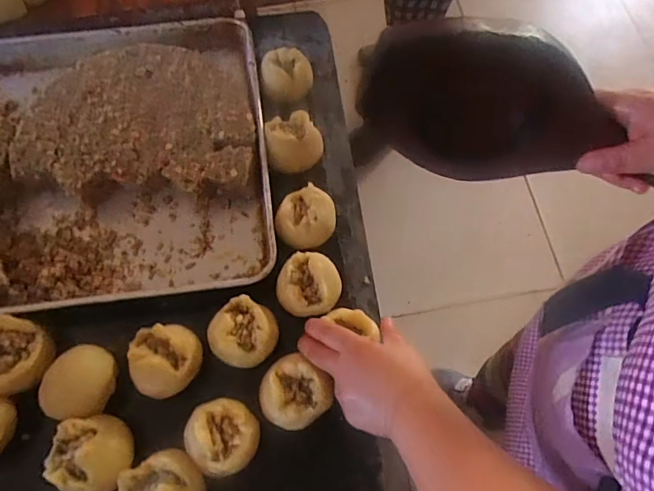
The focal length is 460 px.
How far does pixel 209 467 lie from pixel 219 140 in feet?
1.221

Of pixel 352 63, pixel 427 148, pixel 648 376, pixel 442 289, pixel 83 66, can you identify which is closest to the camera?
pixel 648 376

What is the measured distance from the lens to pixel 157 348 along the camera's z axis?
1.612 feet

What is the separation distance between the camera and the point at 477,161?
40.9 cm

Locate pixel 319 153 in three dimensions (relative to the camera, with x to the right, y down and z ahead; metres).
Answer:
(-0.010, -0.122, 0.603)

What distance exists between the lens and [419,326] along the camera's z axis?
127.9 cm

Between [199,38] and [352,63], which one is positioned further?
[352,63]

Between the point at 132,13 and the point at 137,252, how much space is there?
0.375 meters

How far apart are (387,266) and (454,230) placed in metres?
0.225

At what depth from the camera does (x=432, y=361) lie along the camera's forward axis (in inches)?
48.99

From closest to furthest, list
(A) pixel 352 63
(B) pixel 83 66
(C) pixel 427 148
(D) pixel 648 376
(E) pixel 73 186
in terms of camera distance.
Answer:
(D) pixel 648 376 → (C) pixel 427 148 → (E) pixel 73 186 → (B) pixel 83 66 → (A) pixel 352 63

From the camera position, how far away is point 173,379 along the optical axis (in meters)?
0.476

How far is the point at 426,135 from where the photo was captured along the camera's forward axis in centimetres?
39.2

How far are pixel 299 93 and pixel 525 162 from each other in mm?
337

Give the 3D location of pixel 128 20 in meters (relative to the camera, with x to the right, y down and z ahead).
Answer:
(-0.298, -0.337, 0.684)

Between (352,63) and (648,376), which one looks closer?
(648,376)

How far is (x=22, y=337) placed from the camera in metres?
0.496

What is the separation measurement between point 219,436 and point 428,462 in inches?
8.80

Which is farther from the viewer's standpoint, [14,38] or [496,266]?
[496,266]

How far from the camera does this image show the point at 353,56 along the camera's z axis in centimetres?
166.7

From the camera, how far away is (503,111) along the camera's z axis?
37.9cm

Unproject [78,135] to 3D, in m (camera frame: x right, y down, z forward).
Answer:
(-0.314, -0.138, 0.576)
